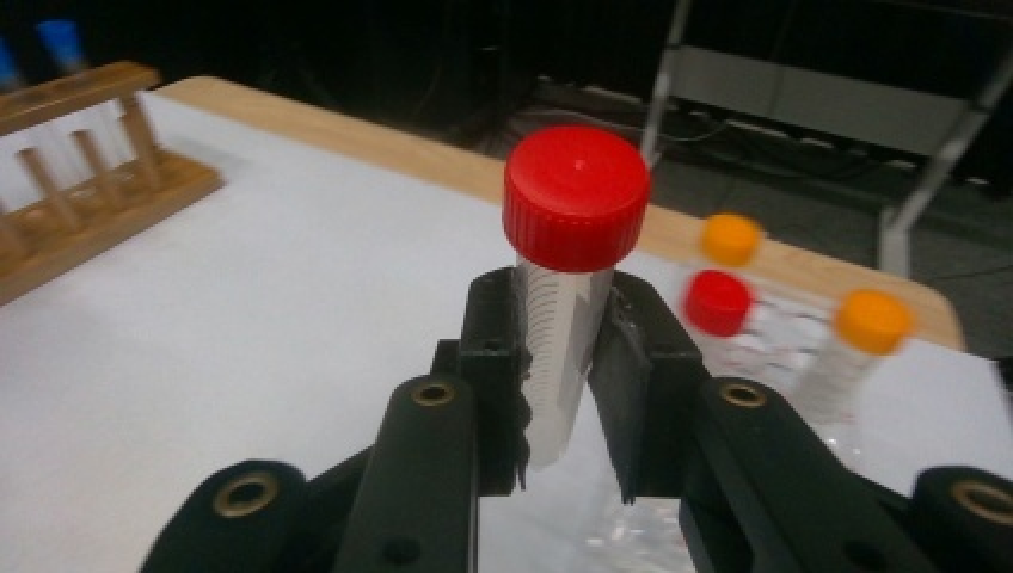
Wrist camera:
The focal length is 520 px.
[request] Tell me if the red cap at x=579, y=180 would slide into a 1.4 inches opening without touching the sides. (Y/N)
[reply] Y
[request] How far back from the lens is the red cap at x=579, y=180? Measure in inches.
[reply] 2.3 inches
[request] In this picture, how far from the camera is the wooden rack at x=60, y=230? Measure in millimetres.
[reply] 339 millimetres
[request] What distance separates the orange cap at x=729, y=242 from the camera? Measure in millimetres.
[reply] 190 millimetres
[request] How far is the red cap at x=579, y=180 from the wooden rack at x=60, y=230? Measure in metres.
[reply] 0.411 metres
